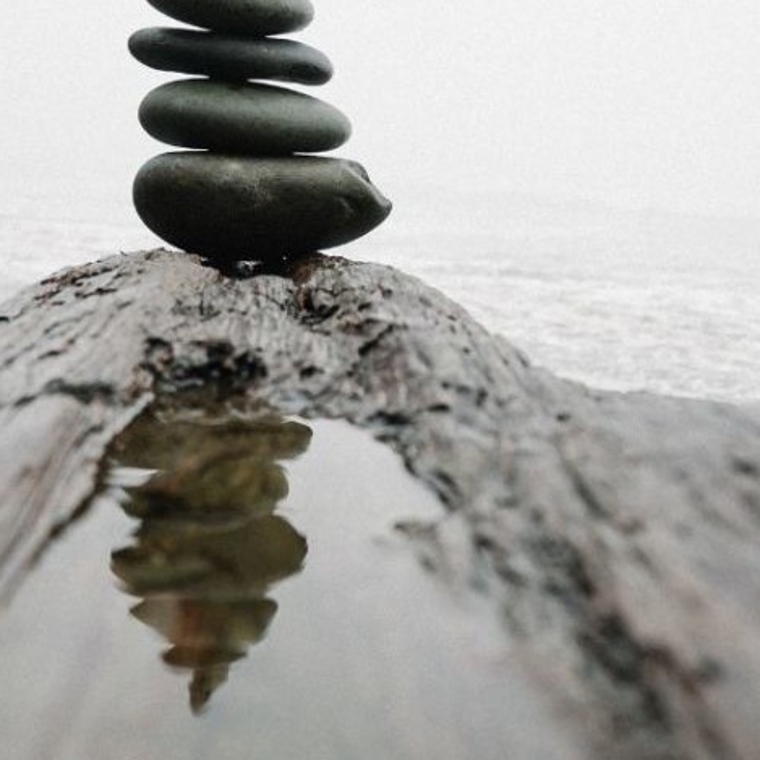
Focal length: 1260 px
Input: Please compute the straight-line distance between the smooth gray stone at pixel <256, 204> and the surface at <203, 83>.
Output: approx. 58 millimeters
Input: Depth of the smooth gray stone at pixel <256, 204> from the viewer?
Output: approx. 489 millimeters
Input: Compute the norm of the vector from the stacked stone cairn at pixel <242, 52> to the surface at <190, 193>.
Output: approx. 64 millimeters
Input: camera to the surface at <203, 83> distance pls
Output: approx. 510 millimeters
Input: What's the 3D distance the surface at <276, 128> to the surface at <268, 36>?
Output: approx. 44 millimeters
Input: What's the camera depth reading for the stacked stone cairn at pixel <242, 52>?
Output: approx. 505 millimeters
